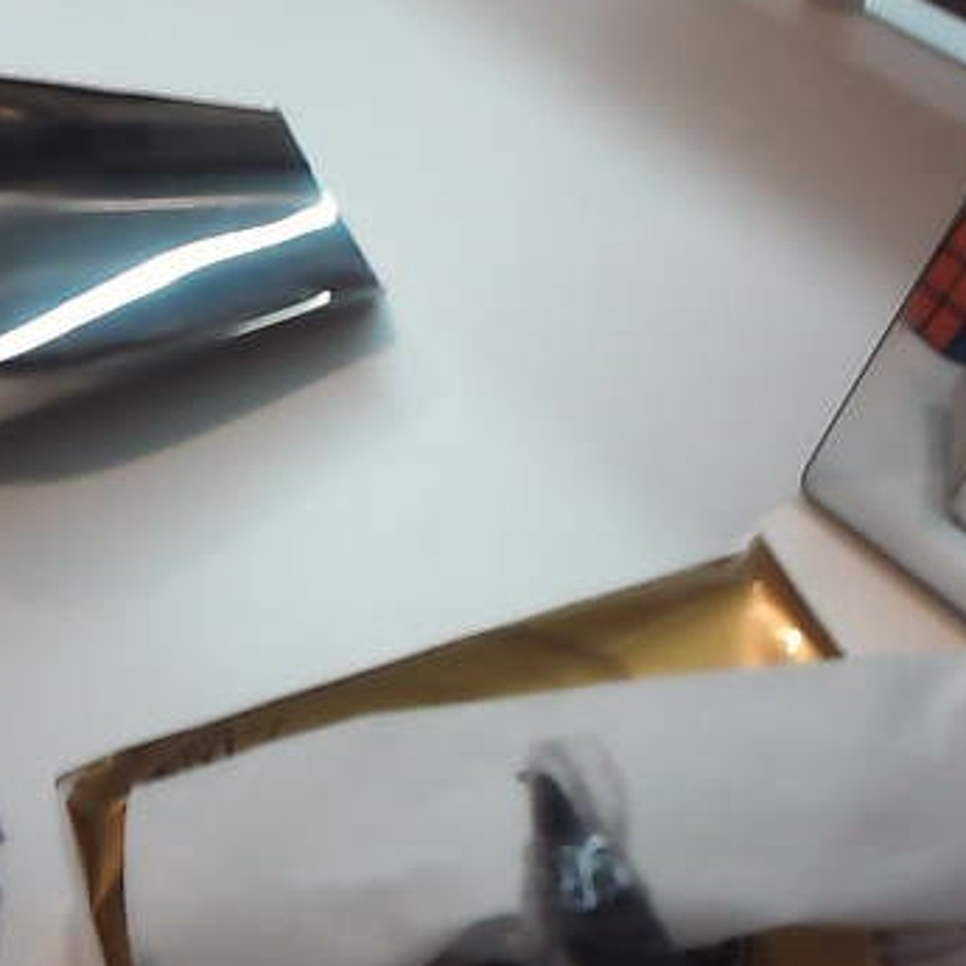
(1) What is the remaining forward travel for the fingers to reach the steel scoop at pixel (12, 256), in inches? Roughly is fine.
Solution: The axial distance from the jaws to the steel scoop at pixel (12, 256) is 9 inches.
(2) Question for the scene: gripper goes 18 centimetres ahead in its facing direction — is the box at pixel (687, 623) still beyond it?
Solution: No.
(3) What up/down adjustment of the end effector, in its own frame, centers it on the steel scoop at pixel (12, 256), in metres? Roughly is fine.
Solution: The gripper's vertical error to the steel scoop at pixel (12, 256), expressed in its own frame, is 0.08 metres down.
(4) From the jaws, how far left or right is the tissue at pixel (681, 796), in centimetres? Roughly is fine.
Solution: For the fingers to line up with the tissue at pixel (681, 796), the hand should shift 4 centimetres to the right.
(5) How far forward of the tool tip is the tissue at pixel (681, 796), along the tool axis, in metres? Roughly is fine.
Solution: Along where the gripper points, the separation between its tips and the tissue at pixel (681, 796) is 0.04 metres.
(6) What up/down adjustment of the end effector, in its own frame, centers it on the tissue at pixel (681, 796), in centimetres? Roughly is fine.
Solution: For the arm to point straight at the tissue at pixel (681, 796), its up/down shift in the gripper frame is 5 centimetres down.
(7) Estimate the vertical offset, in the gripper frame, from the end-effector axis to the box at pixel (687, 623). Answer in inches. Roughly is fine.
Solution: The gripper's vertical error to the box at pixel (687, 623), expressed in its own frame, is 3 inches down.
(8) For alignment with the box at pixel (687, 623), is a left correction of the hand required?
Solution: No.
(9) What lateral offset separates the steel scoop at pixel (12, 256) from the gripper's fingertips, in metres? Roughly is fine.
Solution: The left/right gap between the gripper fingers and the steel scoop at pixel (12, 256) measures 0.09 metres to the left.
